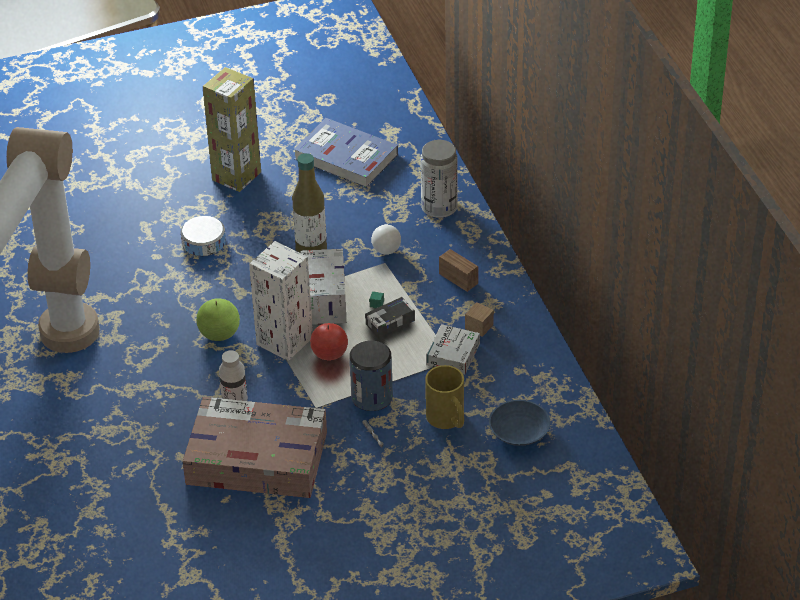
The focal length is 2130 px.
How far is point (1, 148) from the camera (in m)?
4.327
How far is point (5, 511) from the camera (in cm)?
361.3
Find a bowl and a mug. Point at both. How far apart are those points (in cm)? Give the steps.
Bowl: pixel (519, 422), depth ≈ 373.6 cm
Mug: pixel (445, 397), depth ≈ 367.9 cm
Gap in the image plane ≈ 13.9 cm
Depth gap = 373.6 − 367.9 = 5.7 cm
Straight-line distance = √(gap in the image plane² + depth gap²) = √(13.9² + 5.7²) = 15.0 cm
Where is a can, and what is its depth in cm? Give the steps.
Position in the image: (203, 236)
Edges: (181, 236), (225, 236)
Size in pixels = 225 − 181 = 44 px
Real size ≈ 8.4 cm
Distance from the camera = focal length × real size / size in pixels = 2130 × 8.4 / 44 = 406.6 cm
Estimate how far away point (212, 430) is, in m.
3.658
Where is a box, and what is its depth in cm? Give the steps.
Position in the image: (453, 348)
Edges: (431, 344), (474, 354)
Size in pixels = √((474 − 431)² + (354 − 344)²) = 44 px
Real size ≈ 8.0 cm
Distance from the camera = focal length × real size / size in pixels = 2130 × 8.0 / 44 = 387.3 cm
